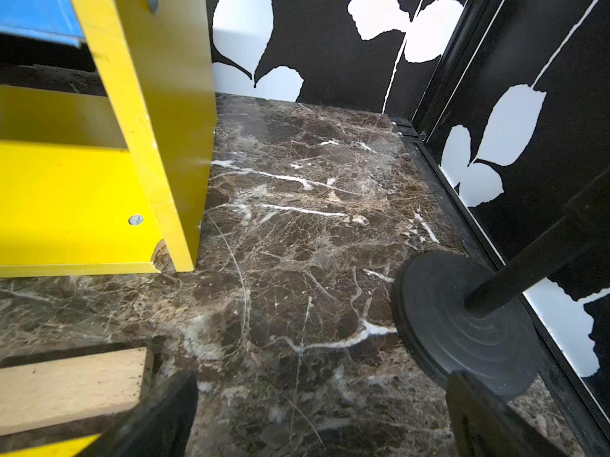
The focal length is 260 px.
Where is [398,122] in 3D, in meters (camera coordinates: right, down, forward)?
(0.163, -0.170, 0.438)

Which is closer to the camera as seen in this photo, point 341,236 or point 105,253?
point 105,253

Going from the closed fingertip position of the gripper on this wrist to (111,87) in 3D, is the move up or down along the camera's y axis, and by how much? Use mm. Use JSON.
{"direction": "up", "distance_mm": 101}

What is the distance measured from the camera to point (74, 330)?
158 millimetres

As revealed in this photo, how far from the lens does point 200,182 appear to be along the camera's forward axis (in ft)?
0.71

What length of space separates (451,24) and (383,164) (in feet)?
0.72

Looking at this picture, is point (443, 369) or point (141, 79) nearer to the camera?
point (141, 79)

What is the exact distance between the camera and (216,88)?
0.38 m

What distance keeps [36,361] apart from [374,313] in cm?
20.7

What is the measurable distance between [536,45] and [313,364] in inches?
15.51

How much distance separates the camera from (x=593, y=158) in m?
0.23

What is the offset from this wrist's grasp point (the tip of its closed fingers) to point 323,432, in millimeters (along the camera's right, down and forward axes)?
(5, 55, 49)

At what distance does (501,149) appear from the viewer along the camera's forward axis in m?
0.32

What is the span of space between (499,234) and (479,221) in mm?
32

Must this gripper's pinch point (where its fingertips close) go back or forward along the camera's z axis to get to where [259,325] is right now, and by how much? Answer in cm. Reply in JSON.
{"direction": "forward", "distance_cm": 8.1}

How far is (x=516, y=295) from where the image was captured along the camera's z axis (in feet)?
0.50

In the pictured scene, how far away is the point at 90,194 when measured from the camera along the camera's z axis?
20.7 centimetres

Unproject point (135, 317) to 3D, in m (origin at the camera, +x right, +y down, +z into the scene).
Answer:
(-0.106, 0.053, 0.167)

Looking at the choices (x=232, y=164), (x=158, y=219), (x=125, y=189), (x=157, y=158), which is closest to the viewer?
(x=157, y=158)

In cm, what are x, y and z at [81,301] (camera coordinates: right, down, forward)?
(-14.0, 4.3, 16.8)

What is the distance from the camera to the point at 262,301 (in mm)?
186

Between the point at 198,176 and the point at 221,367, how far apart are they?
5.07 inches

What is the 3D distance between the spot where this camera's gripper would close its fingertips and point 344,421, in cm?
7.8

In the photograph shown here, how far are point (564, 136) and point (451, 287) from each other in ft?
0.69

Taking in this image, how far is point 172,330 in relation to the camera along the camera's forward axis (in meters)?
0.17

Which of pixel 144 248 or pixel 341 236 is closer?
pixel 144 248

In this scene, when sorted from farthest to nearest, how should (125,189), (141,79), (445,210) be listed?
(445,210), (125,189), (141,79)
